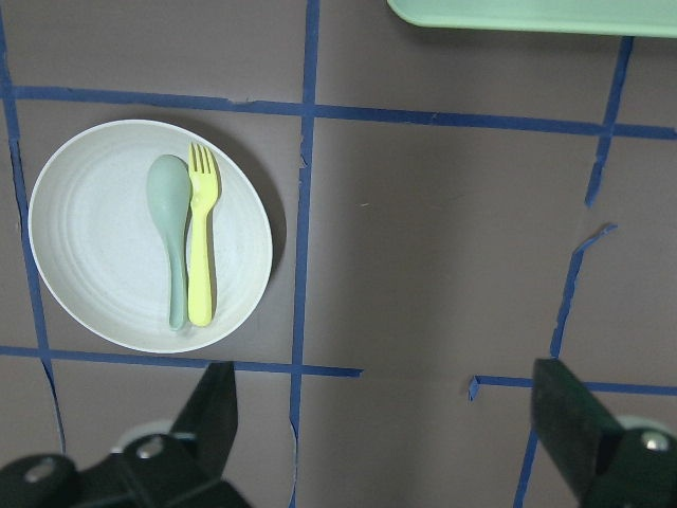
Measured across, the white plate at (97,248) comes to 19.8 cm.
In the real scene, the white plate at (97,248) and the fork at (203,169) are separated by 12.2 cm, point to point.
